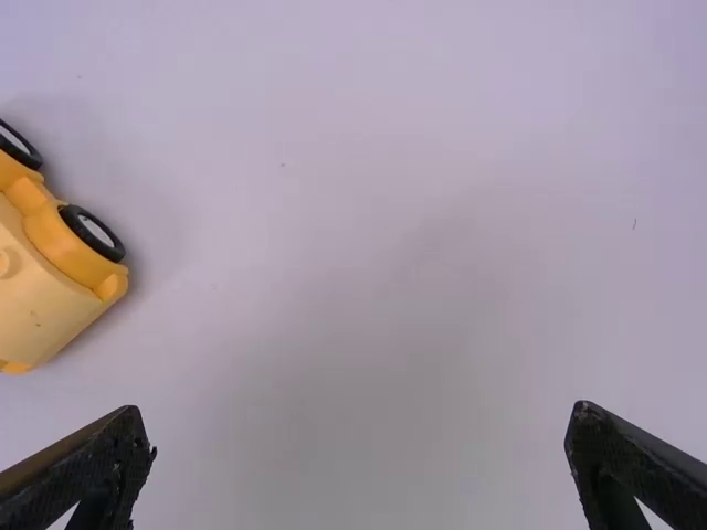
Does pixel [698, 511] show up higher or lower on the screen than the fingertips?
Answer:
lower
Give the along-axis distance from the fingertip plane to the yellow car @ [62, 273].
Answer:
around 0.057 metres
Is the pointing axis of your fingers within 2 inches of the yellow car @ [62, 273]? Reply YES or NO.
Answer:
NO
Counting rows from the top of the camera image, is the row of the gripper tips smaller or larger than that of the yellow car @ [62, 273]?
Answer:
larger
